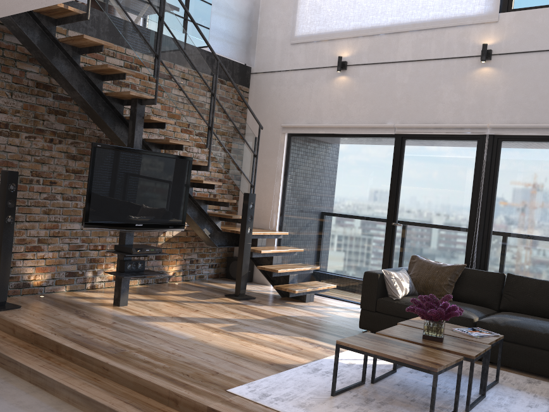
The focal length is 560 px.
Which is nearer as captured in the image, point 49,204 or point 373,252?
point 49,204

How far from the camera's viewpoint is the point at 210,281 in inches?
290

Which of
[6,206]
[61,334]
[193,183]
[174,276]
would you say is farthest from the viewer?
[174,276]

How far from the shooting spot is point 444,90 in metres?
6.18

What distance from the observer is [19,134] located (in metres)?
5.24

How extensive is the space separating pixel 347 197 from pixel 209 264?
2.07 m

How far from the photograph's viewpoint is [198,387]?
3.41 m

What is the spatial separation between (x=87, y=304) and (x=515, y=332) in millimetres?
3786

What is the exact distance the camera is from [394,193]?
21.4ft

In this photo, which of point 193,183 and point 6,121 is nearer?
point 6,121

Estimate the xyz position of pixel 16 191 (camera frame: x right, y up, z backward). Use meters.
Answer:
(-2.26, 0.13, -4.86)

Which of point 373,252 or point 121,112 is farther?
point 373,252

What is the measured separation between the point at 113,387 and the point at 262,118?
15.9 feet

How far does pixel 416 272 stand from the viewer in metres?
5.56

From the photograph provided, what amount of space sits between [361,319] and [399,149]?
7.19 feet

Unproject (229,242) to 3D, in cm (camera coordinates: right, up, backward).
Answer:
(-57, -46, -709)

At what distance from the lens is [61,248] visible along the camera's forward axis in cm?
571

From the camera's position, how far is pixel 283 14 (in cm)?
754

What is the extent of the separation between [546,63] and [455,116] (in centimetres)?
98

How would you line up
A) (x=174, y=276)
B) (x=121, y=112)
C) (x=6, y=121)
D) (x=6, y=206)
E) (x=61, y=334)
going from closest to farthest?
(x=61, y=334) → (x=6, y=206) → (x=6, y=121) → (x=121, y=112) → (x=174, y=276)

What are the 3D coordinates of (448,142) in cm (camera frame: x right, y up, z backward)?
(191, 70, -621)

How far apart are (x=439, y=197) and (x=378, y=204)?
734 millimetres

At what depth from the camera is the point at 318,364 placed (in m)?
4.11
